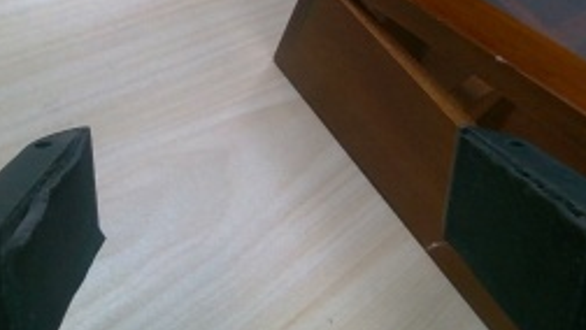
Is point (268, 135) out past 110 mm from the camera? -> yes
Can you tell me whether point (154, 310) or point (310, 38) is closer to the camera? -> point (154, 310)
Which is further off, point (252, 201) or point (524, 115)? -> point (252, 201)
Find the distance between point (3, 310) and the camera. A rough figure will do. -> 63 mm
Point (380, 54) is how far from the camera? A rough figure will do. -> 179 mm
Using depth, how far is point (252, 201) from point (154, 310)? A rough figure will do. -> 51 mm
Taking depth into account, what's the distance between point (310, 38) and point (524, 115)? A rough figure will do. -> 81 mm
